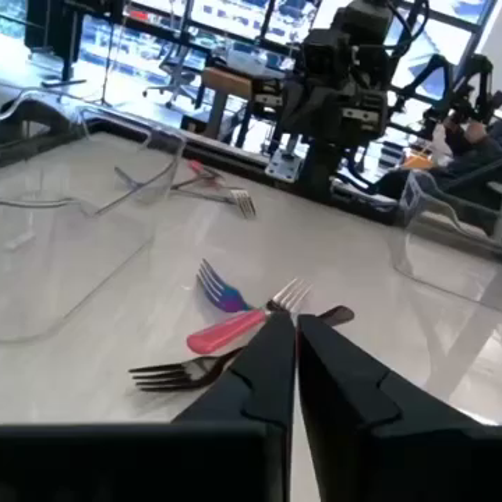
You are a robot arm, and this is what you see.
Operator: how far should the hand go to the side and up or down to be in front of the red-handled silver fork @ (207, 340)
1. left by 0.043 meters / down by 0.111 meters
2. left by 0.043 meters / up by 0.111 meters
3. right by 0.043 meters / up by 0.111 meters
4. right by 0.043 meters / down by 0.111 meters
Robot: 1
Operator: What's the z-distance of the red-handled silver fork @ (207, 340) from the camera?
1. 0.320 meters
2. 1.360 meters
3. 0.155 meters
4. 0.660 meters
Robot: 1
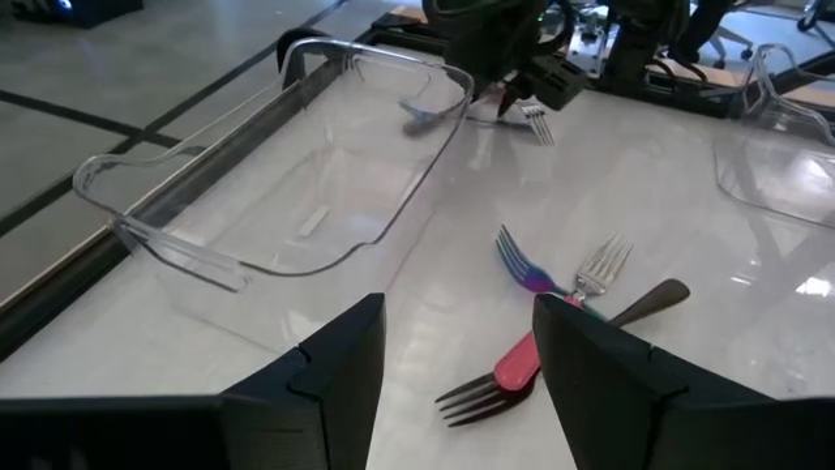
Operator: how far should the hand go to the side and up or down to be in front of the dark fork @ (491, 393)
1. left by 0.036 meters / down by 0.139 meters
2. right by 0.036 meters / up by 0.139 meters
3. left by 0.036 meters / up by 0.139 meters
4. right by 0.036 meters / down by 0.139 meters
Robot: 4
Operator: What's the z-distance of the dark fork @ (491, 393) from the camera?
1. 0.283 meters
2. 0.133 meters
3. 0.062 meters
Robot: 1
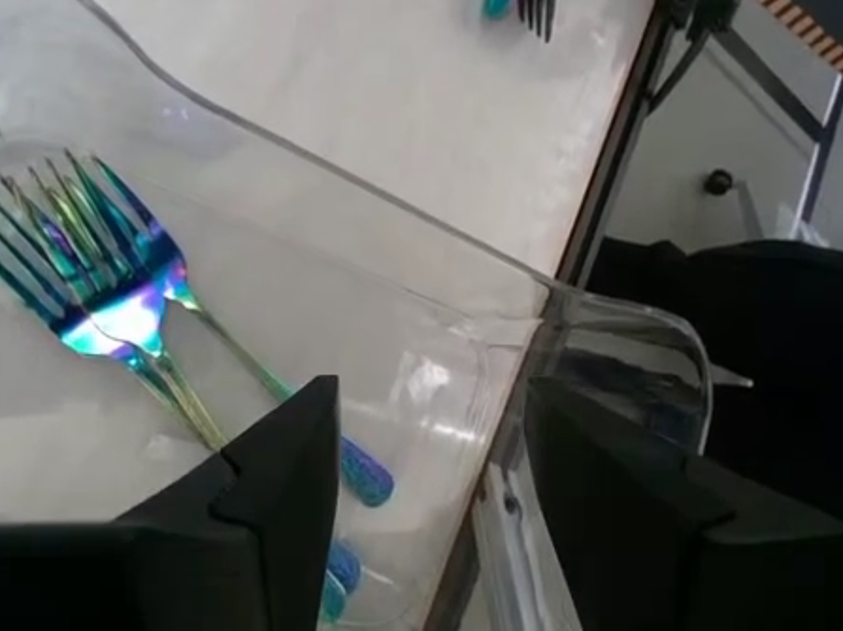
Operator: What's the z-distance of the teal-handled fork @ (89, 289) from the camera?
1. 0.236 meters
2. 0.500 meters
3. 0.344 meters
Robot: 1
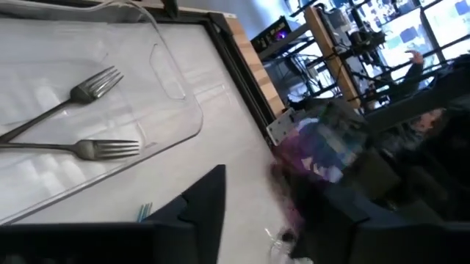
Operator: What's the z-distance of the silver fork @ (97, 85) from the camera?
1. 0.234 meters
2. 0.150 meters
3. 0.367 meters
4. 0.096 meters
Robot: 3
